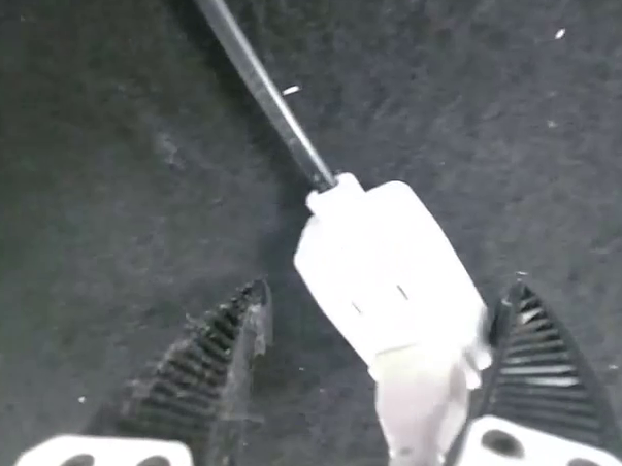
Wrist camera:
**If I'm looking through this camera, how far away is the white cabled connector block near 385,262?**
Looking through the camera, the white cabled connector block near 385,262 is about 0.109 m away.

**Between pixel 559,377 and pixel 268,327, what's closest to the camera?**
When pixel 559,377 and pixel 268,327 are compared by distance to the camera, the closer is pixel 559,377.

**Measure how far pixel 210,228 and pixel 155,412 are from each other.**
Measured in 3D, the distance from pixel 210,228 to pixel 155,412 is 0.047 m.

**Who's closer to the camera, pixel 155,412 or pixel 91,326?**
Between pixel 155,412 and pixel 91,326, the lens is nearest to pixel 155,412.

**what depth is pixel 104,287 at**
From where the picture was taken, pixel 104,287 is about 0.122 m away.

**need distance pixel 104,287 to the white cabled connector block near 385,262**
The Euclidean distance from pixel 104,287 to the white cabled connector block near 385,262 measures 0.072 m.

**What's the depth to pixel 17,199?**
Pixel 17,199 sits 0.110 m from the camera.

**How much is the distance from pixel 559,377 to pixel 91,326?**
In the real scene, pixel 559,377 and pixel 91,326 are separated by 0.113 m, point to point.

